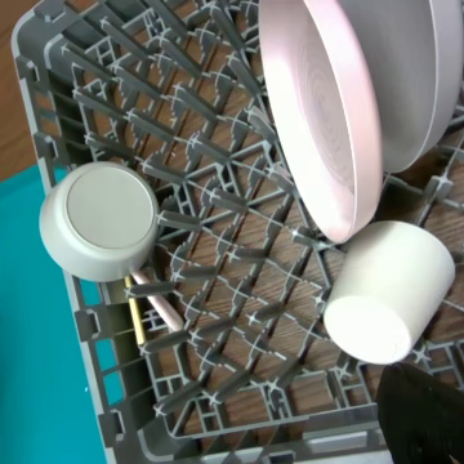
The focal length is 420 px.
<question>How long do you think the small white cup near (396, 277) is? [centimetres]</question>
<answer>Looks like 10.2 cm.</answer>
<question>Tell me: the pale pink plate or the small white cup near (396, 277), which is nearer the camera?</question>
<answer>Looks like the small white cup.</answer>
